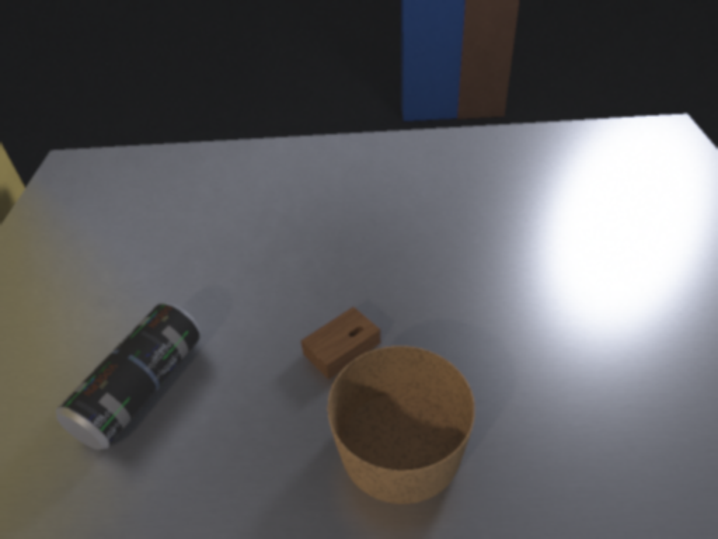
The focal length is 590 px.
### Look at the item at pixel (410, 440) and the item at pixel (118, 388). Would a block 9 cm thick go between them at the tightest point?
yep

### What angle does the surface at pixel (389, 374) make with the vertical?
5 deg

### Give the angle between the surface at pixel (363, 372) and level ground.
85 deg

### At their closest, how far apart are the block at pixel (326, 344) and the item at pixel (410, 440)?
4 cm

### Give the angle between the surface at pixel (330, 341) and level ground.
0 deg

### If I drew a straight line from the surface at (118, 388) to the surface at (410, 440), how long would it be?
25 cm

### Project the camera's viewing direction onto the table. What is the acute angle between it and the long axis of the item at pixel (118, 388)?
29 deg

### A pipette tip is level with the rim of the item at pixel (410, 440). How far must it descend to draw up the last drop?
6 cm

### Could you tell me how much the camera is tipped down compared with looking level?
43 deg

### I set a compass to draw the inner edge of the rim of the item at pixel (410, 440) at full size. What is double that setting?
11 cm

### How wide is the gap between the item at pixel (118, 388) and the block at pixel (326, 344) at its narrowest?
10 cm

